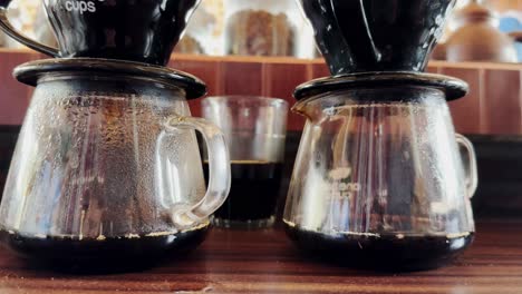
[INFO] the glass carafe handle at pixel (214,170) distance from viewpoint: 17.1 inches
[INFO] camera depth of the clear glass cup: 24.5 inches
[INFO] the clear glass cup at pixel (250,156) → the glass carafe handle at pixel (214,170) length: 7.4 inches
[INFO] the glass coffee carafe at pixel (382,174) ↔ the point at (318,12) distance: 3.9 inches
[INFO] camera-to-glass coffee carafe at pixel (382,174) distance: 17.5 inches
[INFO] depth reading for the point at (318,12): 17.8 inches
[INFO] camera depth of the point at (380,222): 17.2 inches
[INFO] the point at (135,18) depth: 16.8 inches
